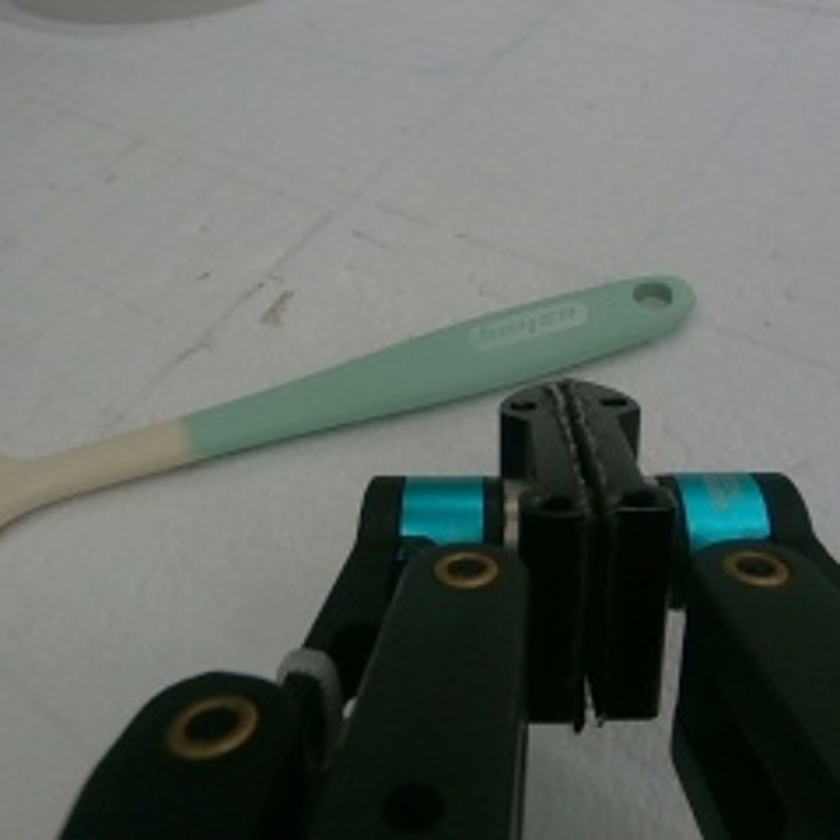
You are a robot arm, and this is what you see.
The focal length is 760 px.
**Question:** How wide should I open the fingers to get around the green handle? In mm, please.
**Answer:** About 13 millimetres.

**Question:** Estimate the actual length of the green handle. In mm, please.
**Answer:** My estimate is 105 millimetres.

